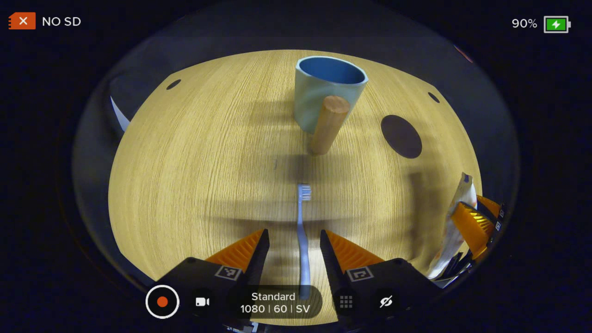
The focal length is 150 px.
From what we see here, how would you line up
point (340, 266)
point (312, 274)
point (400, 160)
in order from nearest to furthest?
point (340, 266)
point (312, 274)
point (400, 160)

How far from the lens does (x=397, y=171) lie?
7.91 inches

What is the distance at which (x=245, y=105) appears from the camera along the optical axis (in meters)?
0.235

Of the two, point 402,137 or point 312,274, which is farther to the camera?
point 402,137

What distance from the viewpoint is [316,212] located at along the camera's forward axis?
0.586ft

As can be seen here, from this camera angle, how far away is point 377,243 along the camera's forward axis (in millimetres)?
164

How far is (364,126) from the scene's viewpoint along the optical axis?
0.227m

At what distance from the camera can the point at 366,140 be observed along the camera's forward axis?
0.217m

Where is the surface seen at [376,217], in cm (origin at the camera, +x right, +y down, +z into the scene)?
(11.4, 7.7, 17.8)

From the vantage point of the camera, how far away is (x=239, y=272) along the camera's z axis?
0.064 metres

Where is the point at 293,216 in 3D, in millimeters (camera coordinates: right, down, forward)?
(-3, 66, 178)

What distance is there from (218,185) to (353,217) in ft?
0.628

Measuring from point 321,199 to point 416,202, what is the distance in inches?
6.78

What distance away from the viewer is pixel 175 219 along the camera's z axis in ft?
0.546

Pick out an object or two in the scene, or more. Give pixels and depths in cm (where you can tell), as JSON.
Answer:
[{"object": "wooden desktop", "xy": [185, 175], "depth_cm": 19.0}, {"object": "toothbrush", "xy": [302, 231]}, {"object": "cup", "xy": [325, 92]}, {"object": "toothpaste", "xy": [447, 241]}]

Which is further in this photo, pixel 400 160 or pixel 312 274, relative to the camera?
pixel 400 160

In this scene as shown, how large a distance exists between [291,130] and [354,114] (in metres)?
0.121

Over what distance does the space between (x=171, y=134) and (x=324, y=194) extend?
1.035 feet
